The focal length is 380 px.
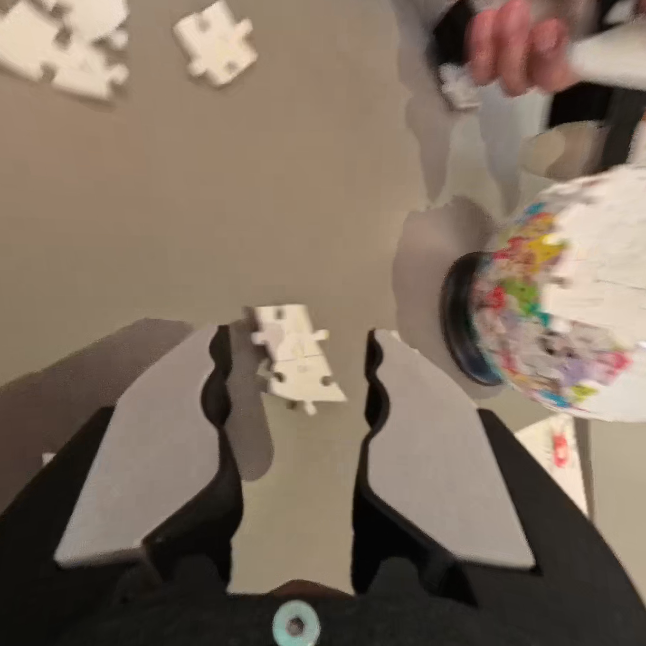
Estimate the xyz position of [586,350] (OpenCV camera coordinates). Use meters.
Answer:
(0.111, 0.013, 0.169)

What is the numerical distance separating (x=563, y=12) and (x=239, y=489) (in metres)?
0.30

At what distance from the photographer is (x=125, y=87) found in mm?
159

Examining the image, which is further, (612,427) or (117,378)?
(612,427)

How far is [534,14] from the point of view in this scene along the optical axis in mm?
239

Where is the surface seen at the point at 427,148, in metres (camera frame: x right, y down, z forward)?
(0.065, -0.107, 0.260)

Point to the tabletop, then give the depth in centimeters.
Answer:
(140, 212), 15.4 centimeters

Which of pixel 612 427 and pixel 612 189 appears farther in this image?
pixel 612 427

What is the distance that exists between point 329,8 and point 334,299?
0.525 feet

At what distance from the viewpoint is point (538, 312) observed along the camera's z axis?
17.9 centimetres

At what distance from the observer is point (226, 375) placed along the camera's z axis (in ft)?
0.50

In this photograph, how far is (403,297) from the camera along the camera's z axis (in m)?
0.23

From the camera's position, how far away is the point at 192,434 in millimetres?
79

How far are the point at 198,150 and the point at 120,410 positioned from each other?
5.09 inches

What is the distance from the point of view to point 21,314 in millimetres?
126

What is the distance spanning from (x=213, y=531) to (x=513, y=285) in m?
0.17

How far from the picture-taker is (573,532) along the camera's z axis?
0.211ft

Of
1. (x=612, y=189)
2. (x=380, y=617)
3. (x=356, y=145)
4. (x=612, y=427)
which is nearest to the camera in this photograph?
(x=380, y=617)
